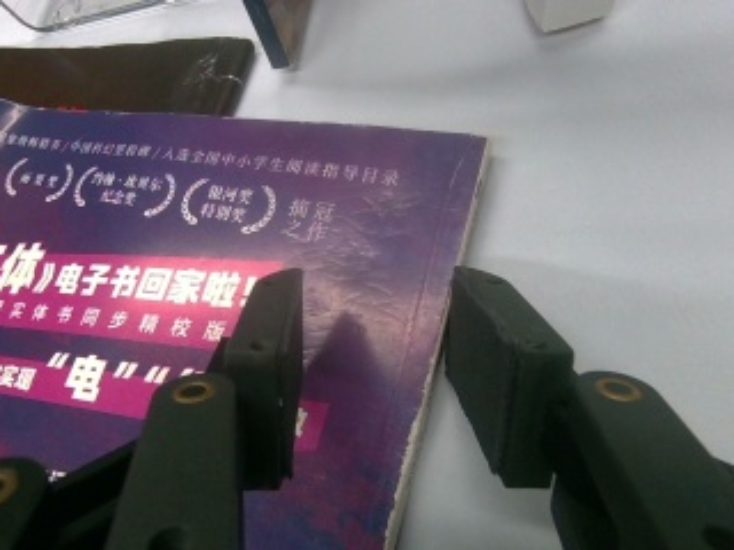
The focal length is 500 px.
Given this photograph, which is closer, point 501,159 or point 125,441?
point 125,441

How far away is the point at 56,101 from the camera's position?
0.186m

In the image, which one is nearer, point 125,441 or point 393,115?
point 125,441

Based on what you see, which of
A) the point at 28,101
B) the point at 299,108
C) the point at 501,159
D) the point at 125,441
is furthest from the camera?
the point at 28,101

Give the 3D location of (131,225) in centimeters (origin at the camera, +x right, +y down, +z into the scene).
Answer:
(-6.6, -1.4, 13.6)

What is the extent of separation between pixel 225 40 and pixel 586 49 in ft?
0.369

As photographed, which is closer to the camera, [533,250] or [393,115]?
[533,250]

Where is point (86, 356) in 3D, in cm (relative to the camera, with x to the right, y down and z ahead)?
(-7.4, 2.1, 12.5)

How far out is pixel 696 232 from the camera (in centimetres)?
10.5

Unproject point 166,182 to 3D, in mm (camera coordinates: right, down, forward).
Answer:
(-57, -26, 138)

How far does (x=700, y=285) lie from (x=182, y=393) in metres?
0.098

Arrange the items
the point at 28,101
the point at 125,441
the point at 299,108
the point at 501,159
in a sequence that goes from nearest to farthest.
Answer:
1. the point at 125,441
2. the point at 501,159
3. the point at 299,108
4. the point at 28,101

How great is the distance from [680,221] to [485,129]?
0.158 feet

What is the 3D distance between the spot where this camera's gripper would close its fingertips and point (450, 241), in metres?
0.023

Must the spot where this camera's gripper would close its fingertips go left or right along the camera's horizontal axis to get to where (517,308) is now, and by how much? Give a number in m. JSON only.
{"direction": "right", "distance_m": 0.023}

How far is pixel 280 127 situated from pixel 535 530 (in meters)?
0.110

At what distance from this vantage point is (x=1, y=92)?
0.200 meters

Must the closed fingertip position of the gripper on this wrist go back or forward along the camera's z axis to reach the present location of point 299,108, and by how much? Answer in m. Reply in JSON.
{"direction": "forward", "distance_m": 0.037}

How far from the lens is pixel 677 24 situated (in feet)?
0.406

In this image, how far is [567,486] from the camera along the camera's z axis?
6.9 centimetres

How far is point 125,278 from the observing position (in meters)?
0.131

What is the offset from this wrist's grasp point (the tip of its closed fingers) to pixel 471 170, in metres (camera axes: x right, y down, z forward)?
(0.023, -0.031, 0.006)

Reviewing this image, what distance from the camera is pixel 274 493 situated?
0.295ft

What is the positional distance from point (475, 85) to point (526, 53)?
1.5cm

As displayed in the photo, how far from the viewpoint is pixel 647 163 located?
0.113 metres

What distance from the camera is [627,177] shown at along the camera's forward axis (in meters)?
0.113
